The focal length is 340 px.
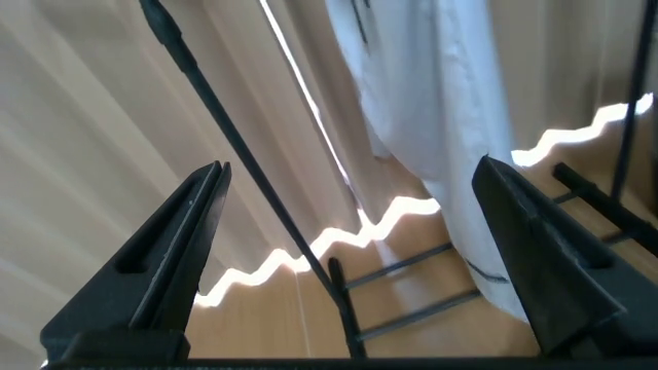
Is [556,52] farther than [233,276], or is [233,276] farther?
[233,276]

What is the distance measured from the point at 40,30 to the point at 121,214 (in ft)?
1.48

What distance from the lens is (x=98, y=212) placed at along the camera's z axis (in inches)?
34.19

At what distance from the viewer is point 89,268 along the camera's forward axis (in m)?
0.97

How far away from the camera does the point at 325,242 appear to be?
109.3 cm

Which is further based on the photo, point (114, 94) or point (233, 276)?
point (233, 276)

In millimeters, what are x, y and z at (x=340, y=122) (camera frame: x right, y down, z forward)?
(39, -158, 852)

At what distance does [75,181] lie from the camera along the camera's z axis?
810 mm

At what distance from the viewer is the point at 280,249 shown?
1090mm

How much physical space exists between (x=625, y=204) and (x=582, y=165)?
0.532ft

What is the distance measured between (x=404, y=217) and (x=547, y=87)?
539 mm

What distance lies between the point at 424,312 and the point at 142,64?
0.87 m

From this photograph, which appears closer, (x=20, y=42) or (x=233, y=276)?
(x=20, y=42)

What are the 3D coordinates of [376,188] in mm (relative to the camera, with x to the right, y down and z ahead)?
(158, 11, 1030)

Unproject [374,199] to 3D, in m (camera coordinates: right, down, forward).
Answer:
(0.155, 0.047, 1.052)

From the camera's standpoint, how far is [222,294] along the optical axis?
3.783 ft

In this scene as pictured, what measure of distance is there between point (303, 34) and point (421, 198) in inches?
25.55

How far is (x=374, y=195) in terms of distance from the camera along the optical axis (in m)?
1.04

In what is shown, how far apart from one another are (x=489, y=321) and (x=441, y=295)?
0.13 m

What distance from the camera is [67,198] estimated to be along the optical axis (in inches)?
32.68

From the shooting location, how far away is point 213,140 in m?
0.80
